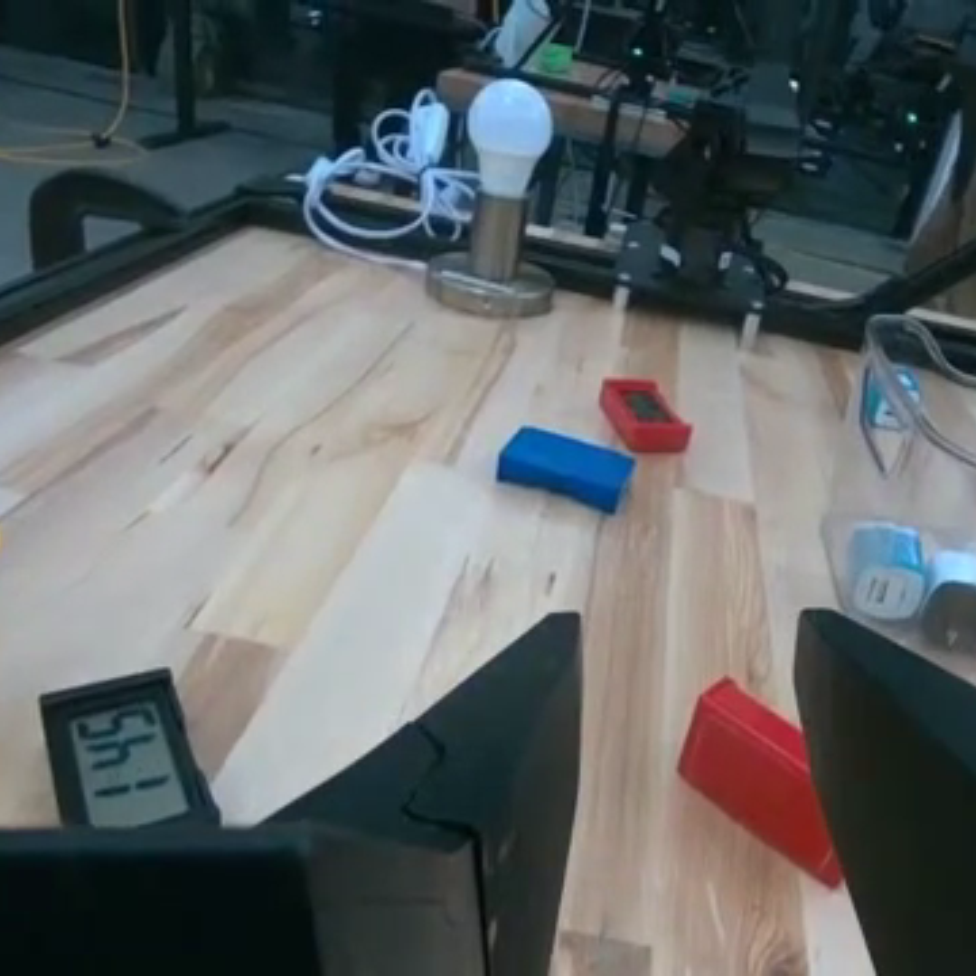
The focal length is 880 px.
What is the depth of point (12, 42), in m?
4.841
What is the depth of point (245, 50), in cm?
480.9
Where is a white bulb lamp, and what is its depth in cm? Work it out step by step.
Position in the image: (486, 283)
Endpoints: (490, 82), (490, 315)
Size in the image = 315 - 82 = 233 px
Actual size ≈ 15.8 cm
Distance from the camera = focal length · actual size / size in the image = 880 · 15.8 / 233 = 59.7 cm
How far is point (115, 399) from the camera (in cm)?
43.4
